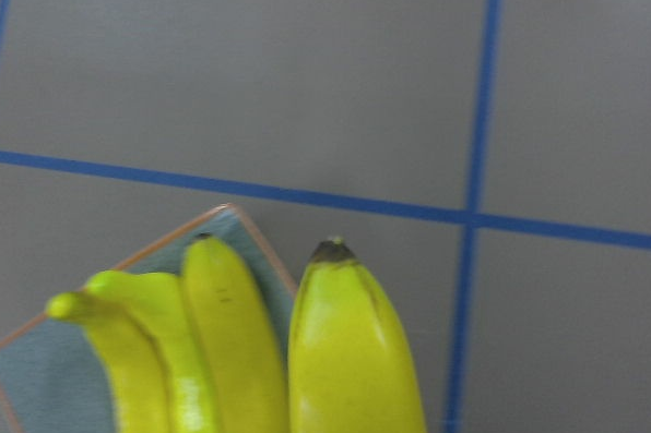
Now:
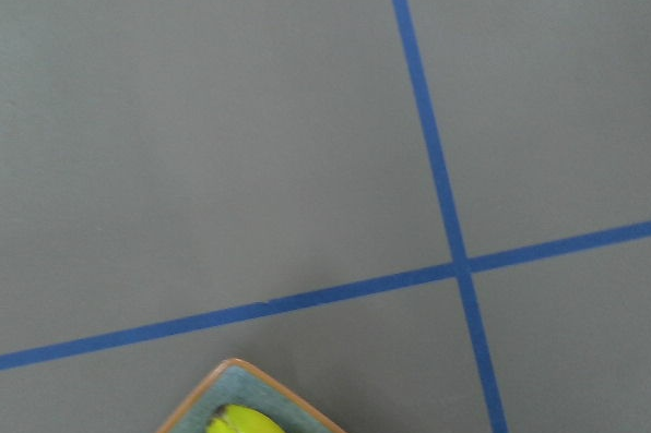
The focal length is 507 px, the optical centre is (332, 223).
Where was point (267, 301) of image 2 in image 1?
[284, 188]
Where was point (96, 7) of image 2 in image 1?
out of view
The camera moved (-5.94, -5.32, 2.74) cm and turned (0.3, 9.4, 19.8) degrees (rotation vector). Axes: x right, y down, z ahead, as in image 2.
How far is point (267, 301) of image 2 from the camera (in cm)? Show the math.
Match in image 1: (284, 188)
Lens distortion: small
Corrected for the turn = (284, 188) rotated by (-0.3, -9.4, -19.8) degrees = (191, 223)
Shift in y = 223 - 301 = -78 px
Pixels from centre = 223 - 223 = 0 px
Depth = (focal length * move down - pixels from centre * move ahead) / shift = (507 * (-5.32) - 0 * 2.74) / (-78) = (-2697.24 - 0) / (-78) = -2697.24 / (-78) = 34.6 cm
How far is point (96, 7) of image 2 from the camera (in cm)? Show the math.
Match in image 1: out of view, so can't triangulate
Depth by eye ~ 36.0 cm
